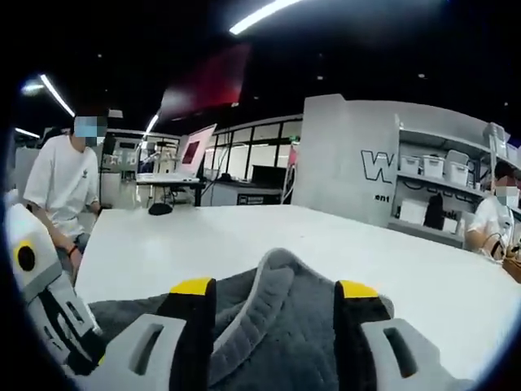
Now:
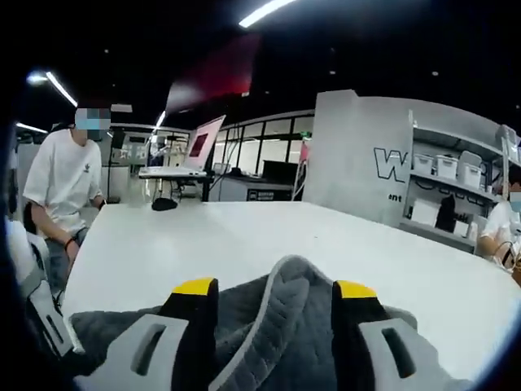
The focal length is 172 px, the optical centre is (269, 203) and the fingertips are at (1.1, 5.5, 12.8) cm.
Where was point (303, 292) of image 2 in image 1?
[288, 278]
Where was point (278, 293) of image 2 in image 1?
[266, 279]
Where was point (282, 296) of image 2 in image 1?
[269, 280]
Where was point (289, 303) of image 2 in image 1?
[276, 287]
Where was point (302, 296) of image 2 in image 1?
[287, 282]
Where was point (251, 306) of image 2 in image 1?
[243, 293]
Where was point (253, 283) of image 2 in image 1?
[245, 274]
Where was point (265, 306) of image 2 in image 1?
[255, 288]
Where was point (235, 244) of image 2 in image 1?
[228, 244]
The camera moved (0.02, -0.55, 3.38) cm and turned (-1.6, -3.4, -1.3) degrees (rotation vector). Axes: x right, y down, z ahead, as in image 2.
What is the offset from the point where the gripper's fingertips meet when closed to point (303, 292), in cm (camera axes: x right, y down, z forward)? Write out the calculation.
Same point in image 1: (288, 278)
Lens distortion: too large to triangulate
Estimated depth ≈ 18.9 cm
Right of the camera ≈ 4.2 cm
Down from the camera ≈ 10.9 cm
From the fingertips = (right, down, depth) - fingertips = (4.2, 10.9, 18.9) - (1.1, 5.5, 12.8) = (3.1, 5.4, 6.1) cm
Between the fingers? no
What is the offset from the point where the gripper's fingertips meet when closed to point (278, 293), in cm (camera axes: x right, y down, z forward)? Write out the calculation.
Same point in image 1: (266, 279)
Lens distortion: too large to triangulate
Estimated depth ≈ 17.5 cm
Right of the camera ≈ 1.1 cm
Down from the camera ≈ 10.1 cm
From the fingertips = (right, down, depth) - fingertips = (1.1, 10.1, 17.5) - (1.1, 5.5, 12.8) = (0.0, 4.6, 4.7) cm
Between the fingers? no
